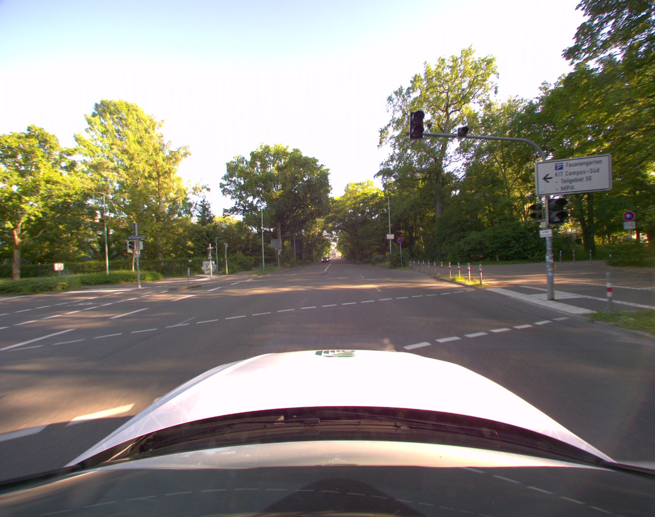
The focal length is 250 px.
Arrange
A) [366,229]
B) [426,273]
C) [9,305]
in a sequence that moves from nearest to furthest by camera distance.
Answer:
[9,305] < [426,273] < [366,229]

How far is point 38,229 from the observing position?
25516 mm

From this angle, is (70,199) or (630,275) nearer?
(630,275)

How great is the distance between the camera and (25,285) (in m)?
15.2

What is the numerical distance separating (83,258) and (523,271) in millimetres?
46490

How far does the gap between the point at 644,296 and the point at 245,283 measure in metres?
18.4

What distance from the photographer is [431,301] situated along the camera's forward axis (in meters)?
7.95

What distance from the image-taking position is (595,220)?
22315 mm

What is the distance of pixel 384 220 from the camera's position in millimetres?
42464

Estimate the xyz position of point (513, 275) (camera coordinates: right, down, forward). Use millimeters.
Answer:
(10373, 1027, 13989)

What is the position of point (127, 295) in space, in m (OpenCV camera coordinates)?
(-11.55, 2.12, 13.82)

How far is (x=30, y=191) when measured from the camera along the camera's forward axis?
20199 mm

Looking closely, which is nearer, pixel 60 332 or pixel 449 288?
pixel 60 332

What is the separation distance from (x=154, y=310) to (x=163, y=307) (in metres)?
0.55

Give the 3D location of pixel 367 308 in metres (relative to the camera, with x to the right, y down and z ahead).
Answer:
(1.04, 1.50, 7.28)

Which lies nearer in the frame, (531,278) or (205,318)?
(205,318)

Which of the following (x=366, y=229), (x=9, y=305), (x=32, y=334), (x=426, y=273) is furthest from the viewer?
(x=366, y=229)

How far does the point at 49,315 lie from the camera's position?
29.9 feet

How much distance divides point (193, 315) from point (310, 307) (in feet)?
12.1

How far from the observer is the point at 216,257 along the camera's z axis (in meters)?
33.1

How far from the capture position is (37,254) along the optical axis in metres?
30.6

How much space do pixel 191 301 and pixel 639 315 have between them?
14.0m

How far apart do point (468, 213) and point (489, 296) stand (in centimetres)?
3035
